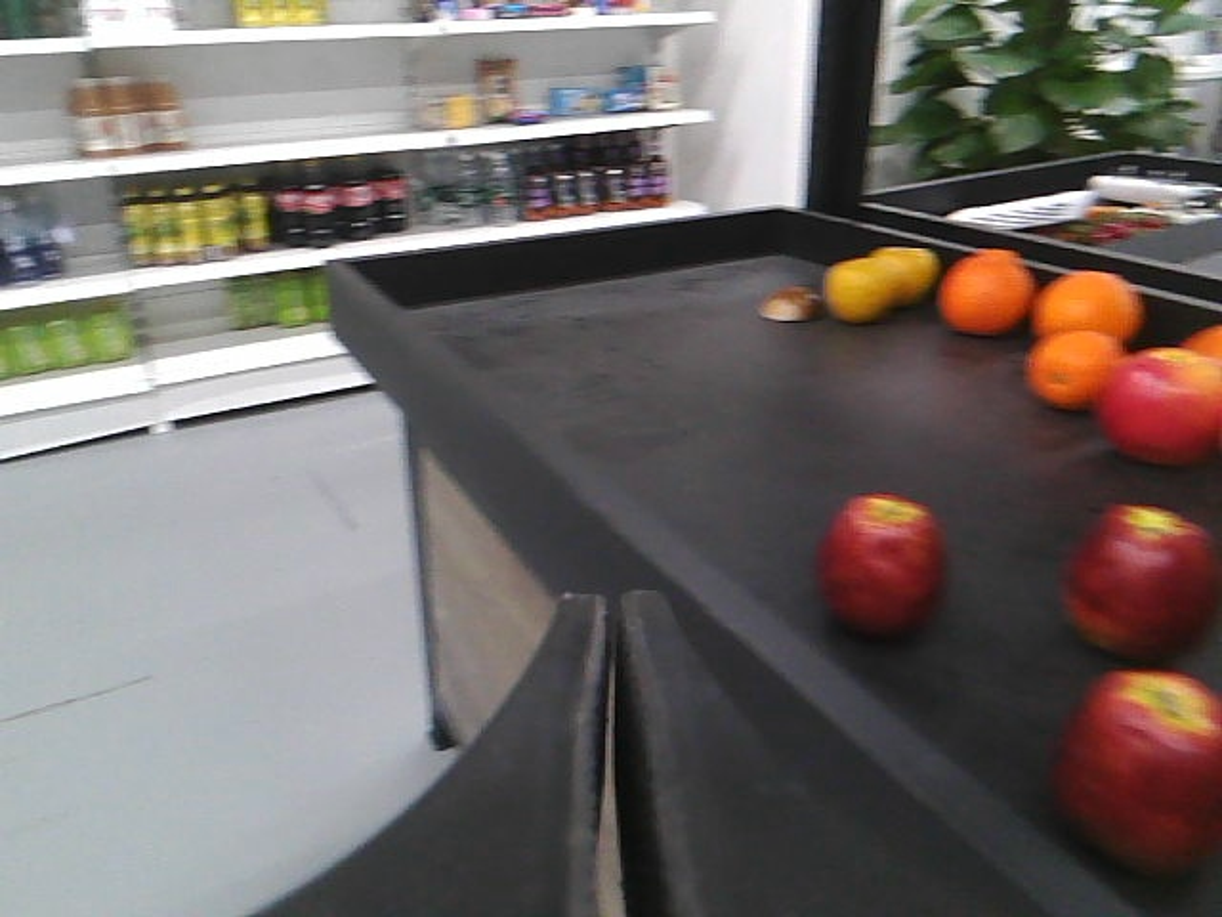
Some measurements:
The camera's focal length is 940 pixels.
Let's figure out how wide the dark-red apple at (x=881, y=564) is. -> 0.071 m.
